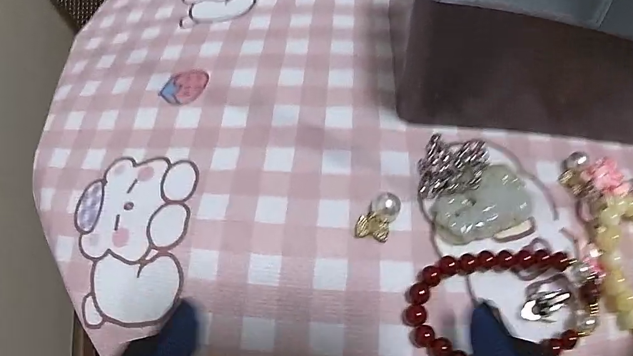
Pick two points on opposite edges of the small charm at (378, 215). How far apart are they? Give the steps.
Actual span ~ 1.8 cm
Edge pixels: (369, 235), (389, 193)
Span in pixels = sqrt((389 - 369)**2 + (235 - 193)**2) = 47 px
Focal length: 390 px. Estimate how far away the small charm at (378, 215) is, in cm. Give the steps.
Distance = focal length * actual span / span in pixels = 390 * 1.8 / 47 = 14.9 cm
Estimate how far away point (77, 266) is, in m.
0.140
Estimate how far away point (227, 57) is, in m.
0.194
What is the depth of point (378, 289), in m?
0.136
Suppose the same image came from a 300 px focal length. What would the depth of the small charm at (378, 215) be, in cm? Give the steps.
Distance = focal length * actual span / span in pixels = 300 * 1.8 / 47 = 11.5 cm
